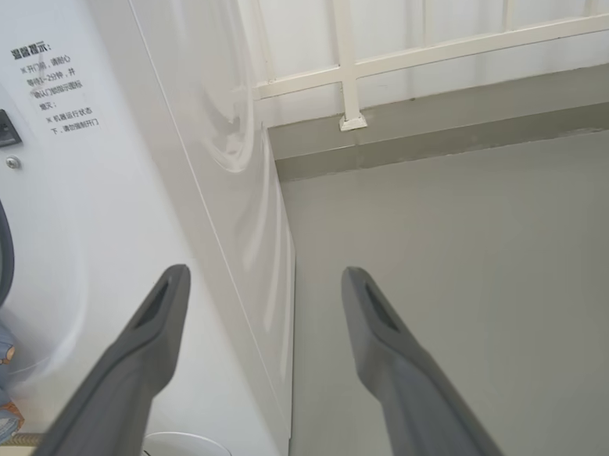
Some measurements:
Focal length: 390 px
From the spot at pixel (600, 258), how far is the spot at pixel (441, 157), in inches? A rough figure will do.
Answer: It's about 16 inches.
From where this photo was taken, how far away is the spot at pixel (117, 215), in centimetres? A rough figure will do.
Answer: It's about 22 centimetres away.
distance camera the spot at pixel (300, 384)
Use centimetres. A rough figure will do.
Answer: Looks like 54 centimetres.
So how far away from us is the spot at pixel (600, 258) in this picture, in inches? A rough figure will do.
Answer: Its depth is about 25 inches.
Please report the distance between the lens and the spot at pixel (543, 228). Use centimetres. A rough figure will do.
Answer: I'd estimate 70 centimetres.
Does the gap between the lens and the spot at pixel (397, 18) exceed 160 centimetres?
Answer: no
